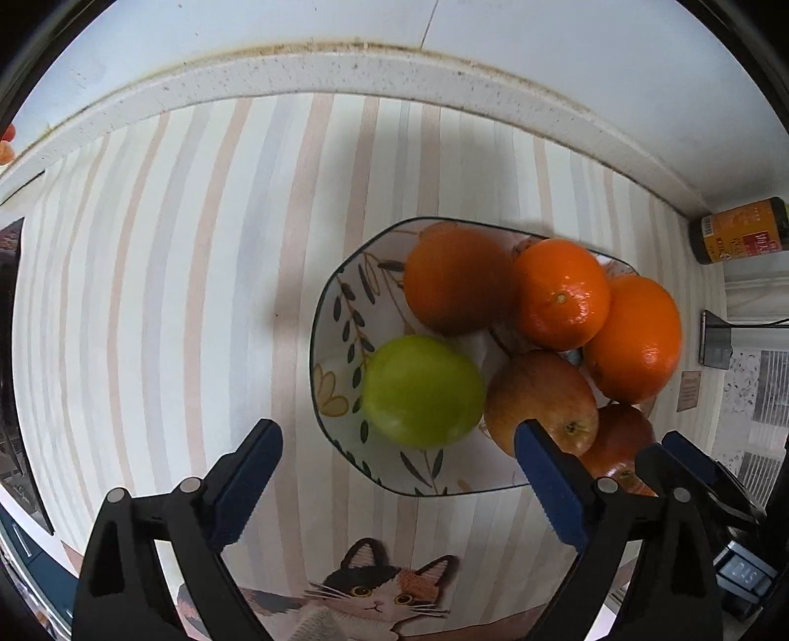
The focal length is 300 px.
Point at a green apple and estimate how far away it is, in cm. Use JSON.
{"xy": [424, 392], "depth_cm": 12.1}
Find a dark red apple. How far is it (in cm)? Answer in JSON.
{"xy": [619, 439], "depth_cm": 12.6}
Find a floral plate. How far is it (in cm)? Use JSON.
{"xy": [336, 395], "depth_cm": 15.2}
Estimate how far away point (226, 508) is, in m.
0.063
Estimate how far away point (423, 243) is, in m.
0.131
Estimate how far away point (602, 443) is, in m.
0.131
